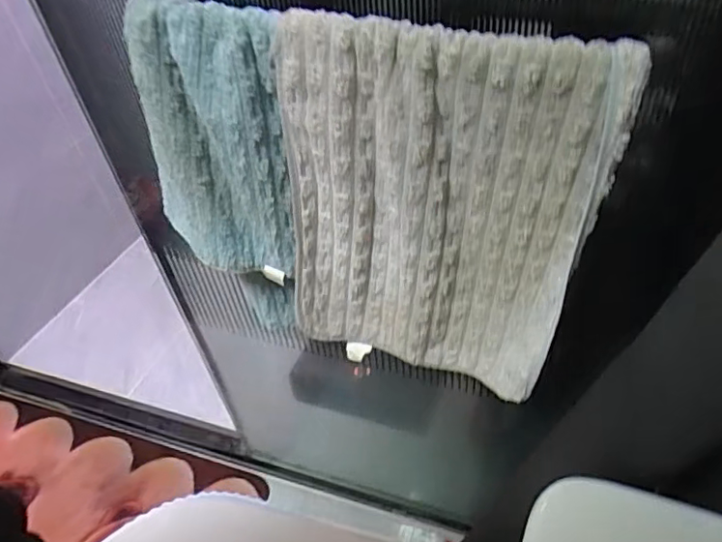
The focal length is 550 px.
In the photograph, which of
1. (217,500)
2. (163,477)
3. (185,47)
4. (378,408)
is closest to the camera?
(185,47)

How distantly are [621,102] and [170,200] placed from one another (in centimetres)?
50.8

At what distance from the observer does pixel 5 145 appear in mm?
1599

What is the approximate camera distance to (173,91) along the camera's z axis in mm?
545

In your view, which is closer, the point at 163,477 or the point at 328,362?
the point at 328,362

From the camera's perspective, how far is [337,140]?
1.647ft

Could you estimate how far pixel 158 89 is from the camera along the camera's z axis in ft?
1.75

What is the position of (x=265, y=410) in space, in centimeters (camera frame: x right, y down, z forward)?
(-19.4, 29.2, 121.6)

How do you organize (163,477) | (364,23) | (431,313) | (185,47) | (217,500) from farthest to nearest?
(163,477) > (217,500) > (431,313) > (185,47) > (364,23)

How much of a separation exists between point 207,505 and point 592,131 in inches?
29.22

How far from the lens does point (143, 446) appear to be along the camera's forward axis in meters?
1.42

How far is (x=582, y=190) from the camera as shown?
18.08 inches

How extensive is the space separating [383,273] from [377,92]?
230 millimetres

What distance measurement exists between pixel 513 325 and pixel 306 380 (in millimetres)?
495

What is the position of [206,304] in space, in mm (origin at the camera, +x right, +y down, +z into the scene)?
(-248, 53, 954)

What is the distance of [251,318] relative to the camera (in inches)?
35.97

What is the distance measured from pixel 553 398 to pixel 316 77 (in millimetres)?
634

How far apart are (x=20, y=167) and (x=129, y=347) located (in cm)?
56.9

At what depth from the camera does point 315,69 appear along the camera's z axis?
0.46 m

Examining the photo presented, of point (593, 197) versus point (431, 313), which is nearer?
point (593, 197)

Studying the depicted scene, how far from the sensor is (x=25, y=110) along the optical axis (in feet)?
5.09

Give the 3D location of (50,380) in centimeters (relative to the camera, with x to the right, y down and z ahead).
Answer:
(-77.3, 27.3, 153.2)

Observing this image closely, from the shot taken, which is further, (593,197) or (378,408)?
(378,408)
